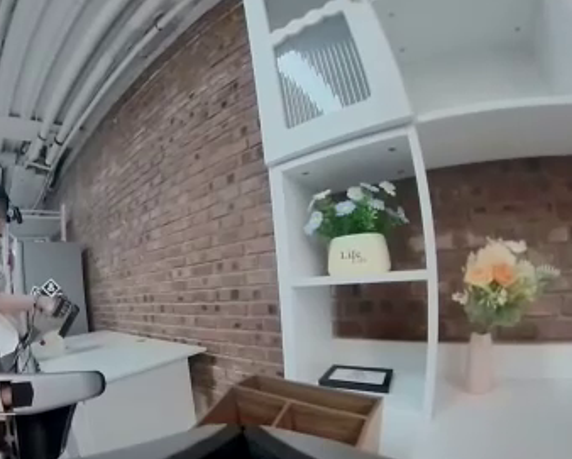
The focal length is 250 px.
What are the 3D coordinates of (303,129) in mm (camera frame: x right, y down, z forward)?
(38, -203, 527)

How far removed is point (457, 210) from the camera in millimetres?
645

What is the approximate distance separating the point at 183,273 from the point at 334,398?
1.034 metres

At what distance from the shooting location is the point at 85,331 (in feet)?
5.229

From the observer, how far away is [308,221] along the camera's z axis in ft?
1.999

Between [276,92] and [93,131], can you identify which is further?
[93,131]

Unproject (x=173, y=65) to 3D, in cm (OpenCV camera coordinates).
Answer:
(-62.3, -102.0, 138.3)

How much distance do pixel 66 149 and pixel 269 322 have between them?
123.17 inches

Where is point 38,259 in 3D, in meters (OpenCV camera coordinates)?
(-1.884, 0.122, 1.413)

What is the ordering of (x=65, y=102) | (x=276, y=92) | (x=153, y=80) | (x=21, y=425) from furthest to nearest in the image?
(x=65, y=102) > (x=153, y=80) > (x=276, y=92) > (x=21, y=425)

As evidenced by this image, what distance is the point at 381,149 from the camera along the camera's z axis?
0.494 m

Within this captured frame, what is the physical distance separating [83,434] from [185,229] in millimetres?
977

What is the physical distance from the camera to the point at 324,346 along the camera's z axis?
0.613 meters

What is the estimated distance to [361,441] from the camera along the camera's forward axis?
0.589 feet

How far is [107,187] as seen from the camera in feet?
5.489

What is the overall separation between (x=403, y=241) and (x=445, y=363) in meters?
0.336

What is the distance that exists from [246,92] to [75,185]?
87.56 inches

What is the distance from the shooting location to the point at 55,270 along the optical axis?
150.5 cm

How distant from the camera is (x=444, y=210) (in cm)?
66.2

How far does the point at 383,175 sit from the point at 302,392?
1.664 ft

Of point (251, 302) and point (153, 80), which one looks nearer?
point (251, 302)

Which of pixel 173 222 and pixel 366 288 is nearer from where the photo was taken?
pixel 366 288

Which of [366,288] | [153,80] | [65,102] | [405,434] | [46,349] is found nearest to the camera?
[405,434]
